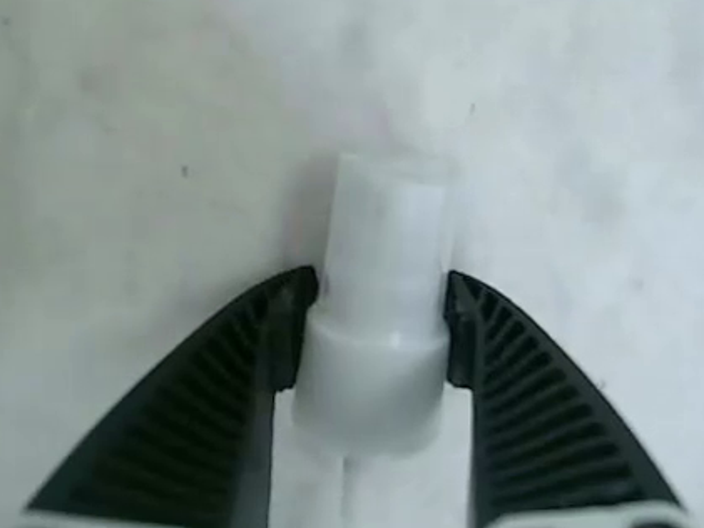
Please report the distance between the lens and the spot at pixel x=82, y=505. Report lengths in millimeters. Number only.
87
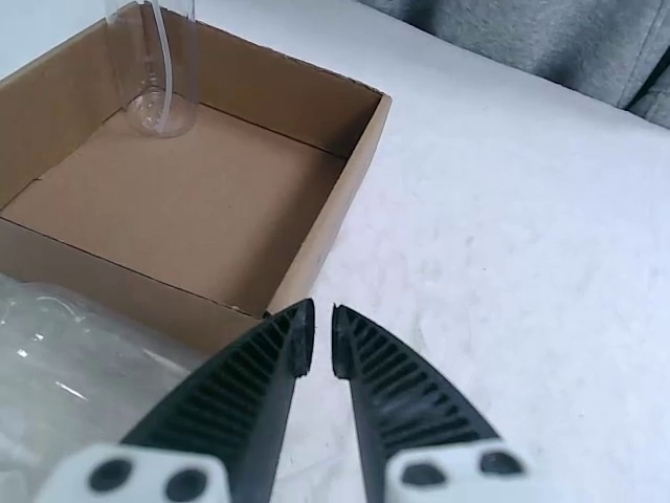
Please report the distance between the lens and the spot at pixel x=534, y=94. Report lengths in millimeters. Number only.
396
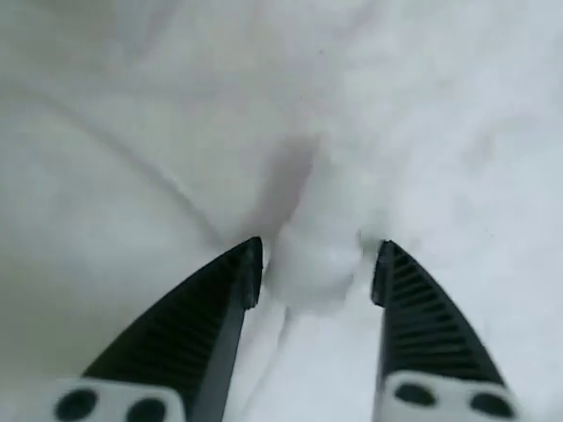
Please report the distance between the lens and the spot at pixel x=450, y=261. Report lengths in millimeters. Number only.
148
